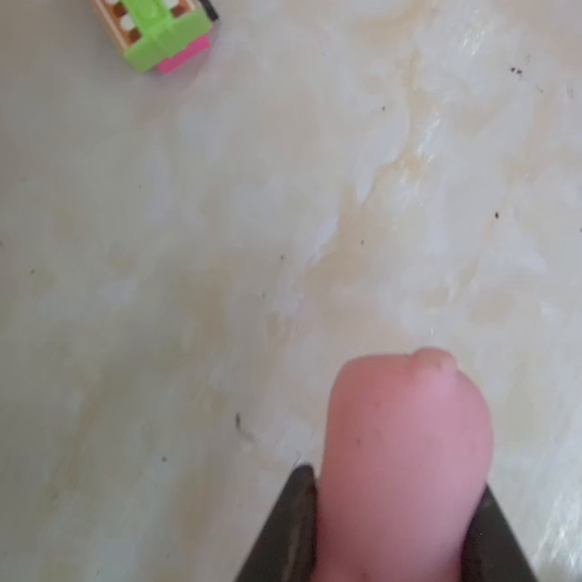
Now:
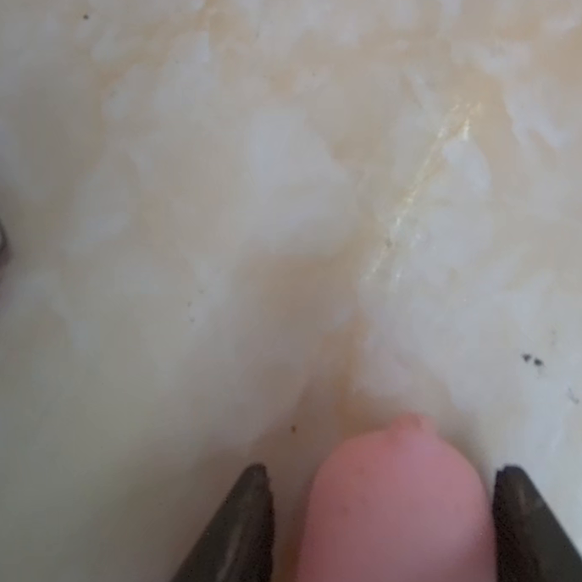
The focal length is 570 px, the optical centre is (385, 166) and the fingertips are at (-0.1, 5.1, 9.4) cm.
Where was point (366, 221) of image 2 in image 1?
out of view
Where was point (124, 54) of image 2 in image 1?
out of view
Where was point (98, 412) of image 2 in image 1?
[277, 103]
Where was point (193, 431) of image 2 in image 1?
[329, 112]
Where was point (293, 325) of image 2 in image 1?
[379, 56]
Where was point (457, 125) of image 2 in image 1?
out of view
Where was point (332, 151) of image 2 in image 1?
out of view
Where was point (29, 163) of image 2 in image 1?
out of view
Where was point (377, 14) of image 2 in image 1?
out of view
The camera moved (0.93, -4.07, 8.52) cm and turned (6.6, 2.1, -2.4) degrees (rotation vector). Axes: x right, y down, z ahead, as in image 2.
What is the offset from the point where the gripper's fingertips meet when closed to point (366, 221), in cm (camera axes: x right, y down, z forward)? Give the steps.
In image 1: out of view, so can't triangulate
Estimated depth ≈ 11.3 cm
Right of the camera = (x - centre x) · depth / focal length = (366 - 385) · 11.3 / 570 = -0.4 cm
Down from the camera = (y - centre y) · depth / focal length = (221 - 166) · 11.3 / 570 = 1.1 cm
From the fingertips = (right, down, depth) - fingertips = (-0.4, 1.1, 11.3) - (-0.1, 5.1, 9.4) = (-0.3, -4.0, 1.9) cm
If I closed now, would that point be between the fingertips? no
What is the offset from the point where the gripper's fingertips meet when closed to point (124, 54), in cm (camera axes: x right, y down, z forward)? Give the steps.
In image 1: out of view, so can't triangulate
Estimated depth ≈ 11.7 cm
Right of the camera ≈ -5.4 cm
Down from the camera ≈ -2.1 cm
From the fingertips = (right, down, depth) - fingertips = (-5.4, -2.1, 11.7) - (-0.1, 5.1, 9.4) = (-5.3, -7.2, 2.3) cm
If I closed now, would that point be between the fingertips? no
